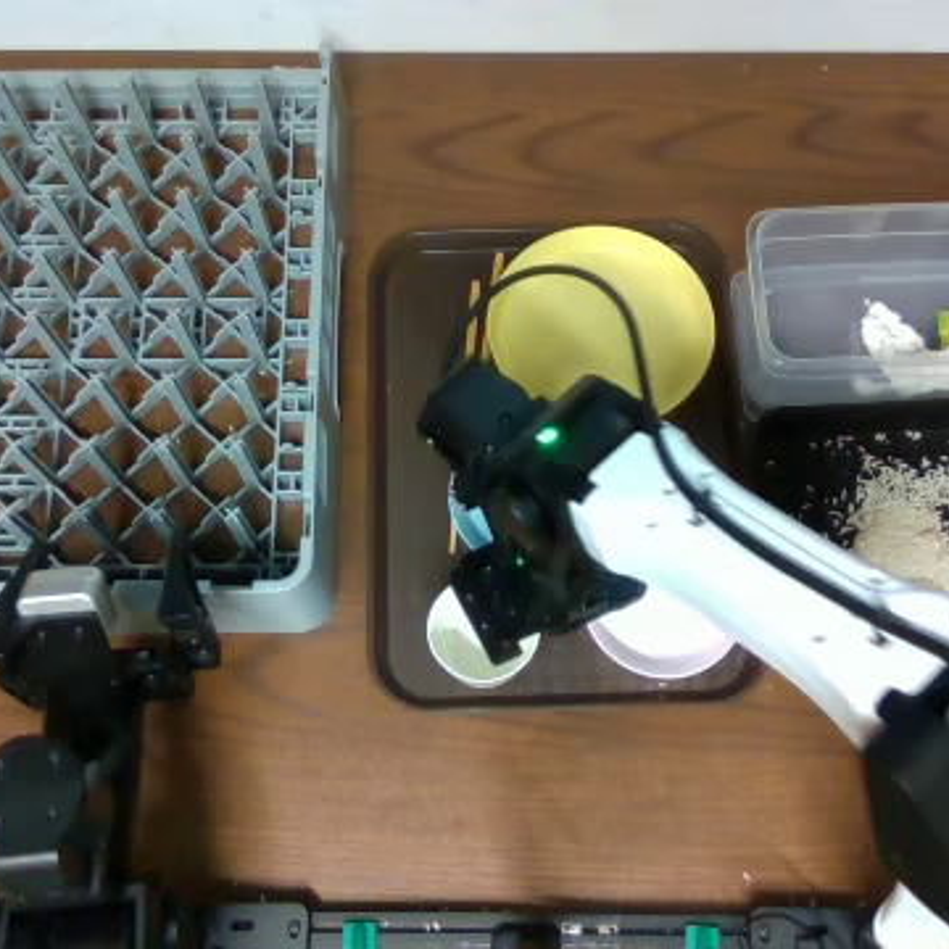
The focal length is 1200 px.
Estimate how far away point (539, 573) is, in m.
0.700
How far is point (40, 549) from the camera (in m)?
0.755
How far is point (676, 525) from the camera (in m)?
0.532
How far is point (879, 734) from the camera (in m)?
0.438
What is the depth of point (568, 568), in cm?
68.1
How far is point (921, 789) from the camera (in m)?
0.429
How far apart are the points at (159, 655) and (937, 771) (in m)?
0.433
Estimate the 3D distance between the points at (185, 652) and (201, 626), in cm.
3.2
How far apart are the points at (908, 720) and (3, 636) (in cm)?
49.7
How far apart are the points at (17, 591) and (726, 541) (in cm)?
42.9
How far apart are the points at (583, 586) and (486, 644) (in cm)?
8.0
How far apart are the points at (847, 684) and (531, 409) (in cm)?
25.3
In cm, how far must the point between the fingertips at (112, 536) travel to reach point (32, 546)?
4.8
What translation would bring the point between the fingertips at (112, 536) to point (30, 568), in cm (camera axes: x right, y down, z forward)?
-4.3, 1.8, -2.4
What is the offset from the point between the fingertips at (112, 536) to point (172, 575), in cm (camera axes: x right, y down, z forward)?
4.7, 2.2, -3.8
